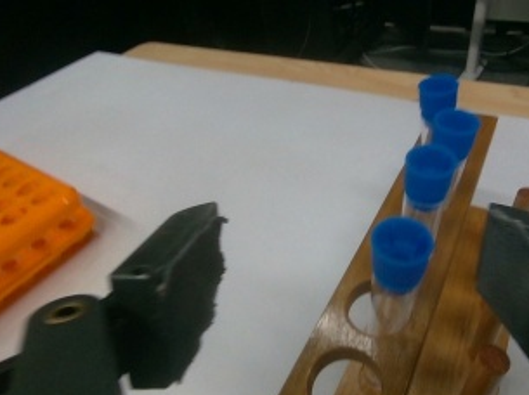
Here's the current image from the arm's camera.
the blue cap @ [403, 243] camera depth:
10 cm
